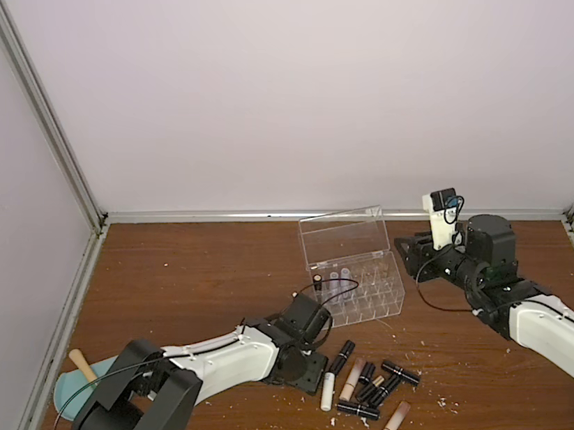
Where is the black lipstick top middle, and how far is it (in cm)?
(348, 348), 98.7 cm
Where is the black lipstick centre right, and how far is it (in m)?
(375, 401), 0.917 m
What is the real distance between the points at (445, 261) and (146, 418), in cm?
49.4
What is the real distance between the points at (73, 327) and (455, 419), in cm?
78.9
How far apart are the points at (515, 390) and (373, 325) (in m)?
0.294
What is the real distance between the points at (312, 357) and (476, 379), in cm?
33.0
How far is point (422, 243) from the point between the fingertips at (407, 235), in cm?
10.6
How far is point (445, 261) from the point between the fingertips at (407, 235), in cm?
12.9
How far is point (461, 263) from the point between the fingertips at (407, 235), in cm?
15.3
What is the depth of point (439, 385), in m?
0.956
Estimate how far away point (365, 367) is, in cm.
96.2
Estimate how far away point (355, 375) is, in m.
0.948
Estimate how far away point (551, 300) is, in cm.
63.7
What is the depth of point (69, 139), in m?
1.112
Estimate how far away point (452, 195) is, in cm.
77.9
